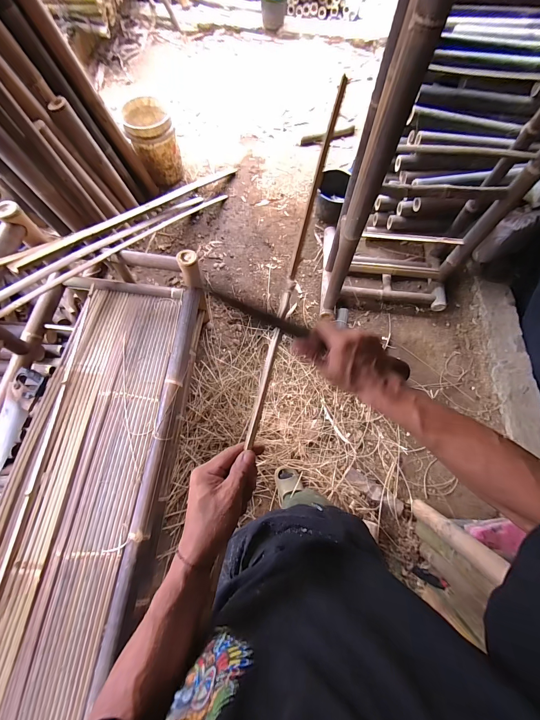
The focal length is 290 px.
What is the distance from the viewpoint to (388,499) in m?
1.24

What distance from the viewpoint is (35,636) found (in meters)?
0.84

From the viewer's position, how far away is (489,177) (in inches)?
48.44

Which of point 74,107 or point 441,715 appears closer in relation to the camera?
point 441,715

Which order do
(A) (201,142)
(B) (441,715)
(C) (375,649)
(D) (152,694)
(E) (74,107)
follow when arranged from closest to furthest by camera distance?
(B) (441,715)
(C) (375,649)
(D) (152,694)
(E) (74,107)
(A) (201,142)

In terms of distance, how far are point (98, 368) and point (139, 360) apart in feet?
0.51

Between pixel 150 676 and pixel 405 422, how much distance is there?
1.214ft

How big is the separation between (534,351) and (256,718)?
1932 mm

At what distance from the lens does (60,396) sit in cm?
108.5

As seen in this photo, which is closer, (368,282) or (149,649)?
(149,649)

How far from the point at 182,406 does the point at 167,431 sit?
0.735ft

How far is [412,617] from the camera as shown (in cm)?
24.8

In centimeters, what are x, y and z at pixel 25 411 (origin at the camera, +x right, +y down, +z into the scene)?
(-92.4, 19.3, 107.7)

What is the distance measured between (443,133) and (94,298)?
1.87 metres

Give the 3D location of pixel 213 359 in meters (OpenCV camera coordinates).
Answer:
(-0.298, -0.003, 1.496)

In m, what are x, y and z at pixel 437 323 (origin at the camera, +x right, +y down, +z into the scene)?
(0.945, -0.206, 1.607)

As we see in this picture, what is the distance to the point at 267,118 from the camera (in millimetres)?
2191

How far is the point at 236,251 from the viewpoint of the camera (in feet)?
5.76

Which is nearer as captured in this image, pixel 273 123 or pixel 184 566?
pixel 184 566

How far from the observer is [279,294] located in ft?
5.46

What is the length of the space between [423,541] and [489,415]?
2.277 ft

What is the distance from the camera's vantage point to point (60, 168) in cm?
124.6

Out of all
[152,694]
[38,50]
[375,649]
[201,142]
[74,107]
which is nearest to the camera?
[375,649]
